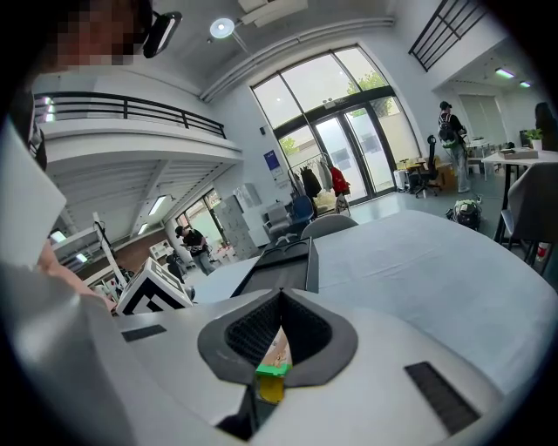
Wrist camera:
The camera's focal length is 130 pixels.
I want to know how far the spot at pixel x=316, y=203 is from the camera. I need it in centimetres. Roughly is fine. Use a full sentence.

The depth of the spot at pixel x=316, y=203 is 368 cm.

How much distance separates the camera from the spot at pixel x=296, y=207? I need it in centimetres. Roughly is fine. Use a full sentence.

The range from the camera to the spot at pixel x=296, y=207 is 283 cm.

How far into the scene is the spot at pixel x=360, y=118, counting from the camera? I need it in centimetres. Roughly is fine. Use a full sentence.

Along the camera's viewing axis, the spot at pixel x=360, y=118 is 255 cm out.

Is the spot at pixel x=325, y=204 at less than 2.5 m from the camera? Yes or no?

no

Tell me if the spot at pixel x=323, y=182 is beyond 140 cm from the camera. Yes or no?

yes

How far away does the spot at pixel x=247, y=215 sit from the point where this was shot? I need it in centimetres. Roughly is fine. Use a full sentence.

The distance from the camera to the spot at pixel x=247, y=215 is 347 cm.

